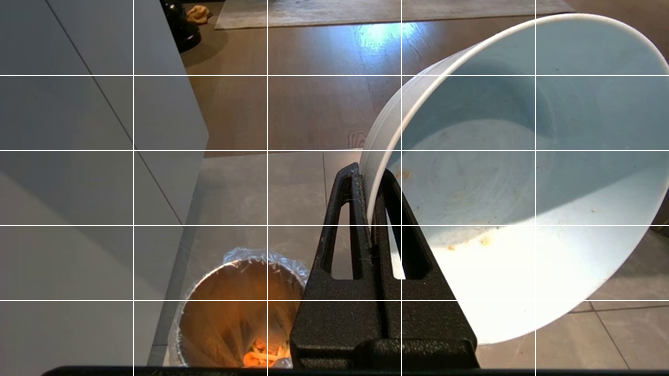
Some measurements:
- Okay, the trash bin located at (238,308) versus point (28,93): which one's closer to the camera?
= point (28,93)
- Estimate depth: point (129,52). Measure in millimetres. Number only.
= 627
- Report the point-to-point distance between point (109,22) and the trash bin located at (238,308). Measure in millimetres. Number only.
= 533
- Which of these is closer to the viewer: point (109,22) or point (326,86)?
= point (109,22)
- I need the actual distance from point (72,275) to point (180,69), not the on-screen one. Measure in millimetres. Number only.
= 576
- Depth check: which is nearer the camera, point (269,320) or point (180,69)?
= point (269,320)
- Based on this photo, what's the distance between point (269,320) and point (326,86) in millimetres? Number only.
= 1027
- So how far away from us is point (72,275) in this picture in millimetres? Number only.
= 462
